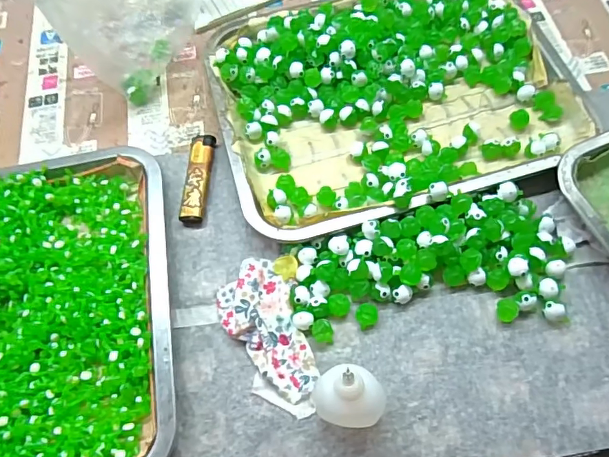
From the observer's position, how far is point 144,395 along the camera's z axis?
1.040ft

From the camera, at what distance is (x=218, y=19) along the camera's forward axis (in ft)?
1.573

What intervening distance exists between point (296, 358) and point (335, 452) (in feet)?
0.214

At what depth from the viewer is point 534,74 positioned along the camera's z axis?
41.5 cm

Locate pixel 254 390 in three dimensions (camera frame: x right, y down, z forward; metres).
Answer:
(-0.034, 0.111, 0.319)

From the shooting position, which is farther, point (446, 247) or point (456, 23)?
point (456, 23)

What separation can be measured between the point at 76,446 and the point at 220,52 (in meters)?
0.328

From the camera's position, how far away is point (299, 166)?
1.312ft

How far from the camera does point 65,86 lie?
0.467 metres

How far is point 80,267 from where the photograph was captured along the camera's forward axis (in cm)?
35.9

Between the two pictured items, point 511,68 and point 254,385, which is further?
point 511,68

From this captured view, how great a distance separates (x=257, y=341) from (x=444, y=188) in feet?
0.576

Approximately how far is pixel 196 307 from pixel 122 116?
20.2cm

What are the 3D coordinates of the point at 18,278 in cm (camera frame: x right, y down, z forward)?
(-21.0, 3.7, 35.8)

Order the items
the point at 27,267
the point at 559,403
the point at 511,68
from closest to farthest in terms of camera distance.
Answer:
the point at 559,403 → the point at 27,267 → the point at 511,68

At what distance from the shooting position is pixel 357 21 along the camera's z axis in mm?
425

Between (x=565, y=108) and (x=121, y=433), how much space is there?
42.1 cm

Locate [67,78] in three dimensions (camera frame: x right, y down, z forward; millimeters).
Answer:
(-226, -143, 471)

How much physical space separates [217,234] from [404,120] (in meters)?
0.188

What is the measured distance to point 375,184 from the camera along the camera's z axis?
0.376 meters

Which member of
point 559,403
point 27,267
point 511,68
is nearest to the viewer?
point 559,403

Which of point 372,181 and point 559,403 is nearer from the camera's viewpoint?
point 559,403

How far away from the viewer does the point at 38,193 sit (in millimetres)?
387
